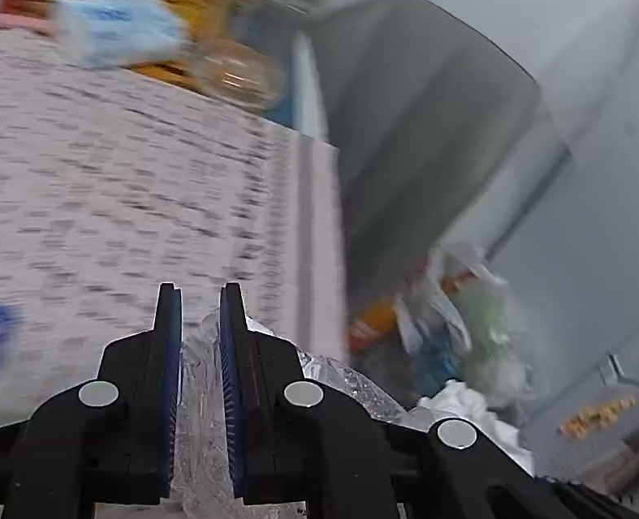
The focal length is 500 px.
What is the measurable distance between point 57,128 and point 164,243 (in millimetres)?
148

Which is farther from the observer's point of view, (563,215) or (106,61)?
(563,215)

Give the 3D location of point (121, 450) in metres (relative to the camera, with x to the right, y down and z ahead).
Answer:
(-0.029, 0.031, 0.070)

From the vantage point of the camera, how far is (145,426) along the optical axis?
74 mm

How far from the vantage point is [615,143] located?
0.95 meters

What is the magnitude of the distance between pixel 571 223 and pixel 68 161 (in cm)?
109.0

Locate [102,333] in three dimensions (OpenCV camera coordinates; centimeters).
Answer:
(-12.6, 4.8, 27.7)

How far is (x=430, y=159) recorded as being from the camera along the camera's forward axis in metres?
0.77

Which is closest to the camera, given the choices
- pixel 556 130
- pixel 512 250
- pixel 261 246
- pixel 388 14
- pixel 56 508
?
pixel 56 508

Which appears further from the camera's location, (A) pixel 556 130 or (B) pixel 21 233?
(A) pixel 556 130

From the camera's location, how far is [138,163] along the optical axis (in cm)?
39.3

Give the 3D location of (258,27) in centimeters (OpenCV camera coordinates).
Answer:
(-5.8, -24.7, 49.0)

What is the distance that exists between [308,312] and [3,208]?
0.23 m

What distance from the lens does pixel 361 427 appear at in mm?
78

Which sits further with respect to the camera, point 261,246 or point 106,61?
point 106,61

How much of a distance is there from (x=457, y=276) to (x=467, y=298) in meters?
0.09

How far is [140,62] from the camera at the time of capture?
0.49 m

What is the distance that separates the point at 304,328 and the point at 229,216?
4.50 inches

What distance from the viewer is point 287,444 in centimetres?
7.8

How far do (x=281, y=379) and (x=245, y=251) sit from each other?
0.30m

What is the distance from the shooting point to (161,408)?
7.8cm

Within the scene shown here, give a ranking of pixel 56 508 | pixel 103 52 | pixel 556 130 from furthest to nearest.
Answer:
1. pixel 556 130
2. pixel 103 52
3. pixel 56 508

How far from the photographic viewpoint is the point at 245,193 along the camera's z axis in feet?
1.43
